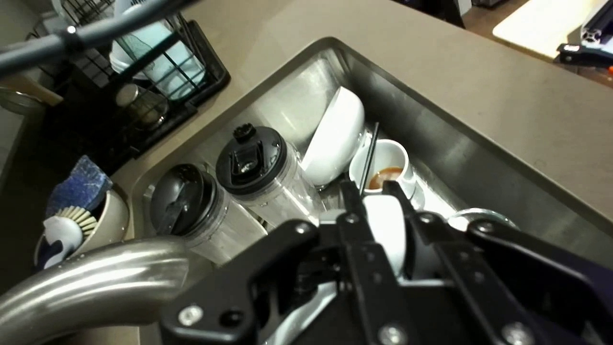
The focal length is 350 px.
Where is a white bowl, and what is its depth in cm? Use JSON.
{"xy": [337, 139], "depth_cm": 51.5}
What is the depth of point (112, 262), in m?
0.181
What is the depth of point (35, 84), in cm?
56.3
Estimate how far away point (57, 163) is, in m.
0.702
